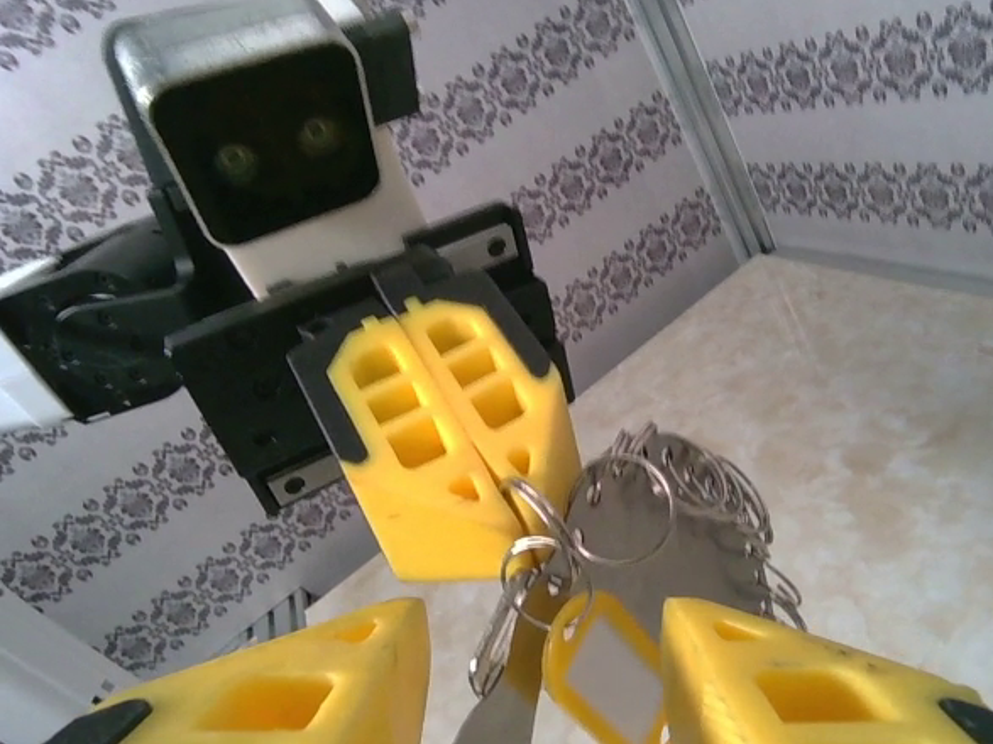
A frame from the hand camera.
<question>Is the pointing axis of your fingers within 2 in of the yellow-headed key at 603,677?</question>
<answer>yes</answer>
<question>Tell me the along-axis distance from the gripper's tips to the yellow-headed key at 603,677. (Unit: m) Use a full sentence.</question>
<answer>The remaining forward travel before the fingers are even with the yellow-headed key at 603,677 is 0.02 m.</answer>
